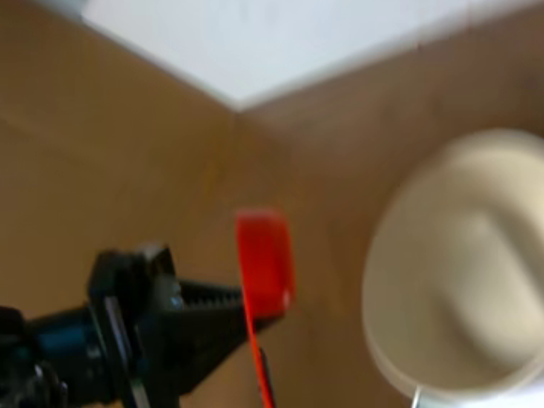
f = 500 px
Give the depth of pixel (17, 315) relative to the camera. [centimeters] I'd estimate 27.6 cm.
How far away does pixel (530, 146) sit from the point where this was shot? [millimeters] Maybe 288 mm.
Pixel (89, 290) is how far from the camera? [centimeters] 25.3 cm or so.
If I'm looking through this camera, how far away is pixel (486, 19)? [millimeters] Roughly 502 mm from the viewpoint.
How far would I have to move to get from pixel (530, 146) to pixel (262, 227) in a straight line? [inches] Best guess: 6.5 in.
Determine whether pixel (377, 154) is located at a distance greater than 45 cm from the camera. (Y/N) Y.
